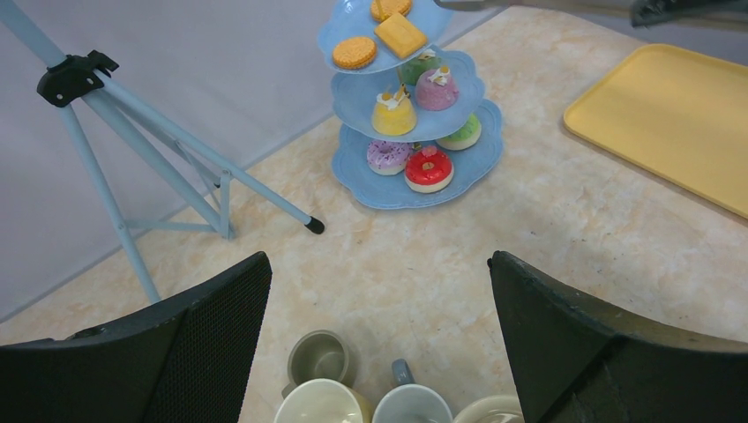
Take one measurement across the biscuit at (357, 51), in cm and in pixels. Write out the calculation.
Physical span ≈ 4.8 cm
Edge pixels: (333, 57), (377, 48)
Apparent span = √((377 − 333)² + (57 − 48)²) = 45 px
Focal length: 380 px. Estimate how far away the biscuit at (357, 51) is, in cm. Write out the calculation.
Distance from the camera = focal length × physical span / apparent span = 380 × 4.8 / 45 = 40.5 cm
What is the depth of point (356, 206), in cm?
56.0
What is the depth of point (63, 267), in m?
0.632
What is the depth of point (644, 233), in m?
0.432
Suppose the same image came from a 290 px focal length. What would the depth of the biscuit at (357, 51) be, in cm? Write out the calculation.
Distance from the camera = focal length × physical span / apparent span = 290 × 4.8 / 45 = 30.9 cm
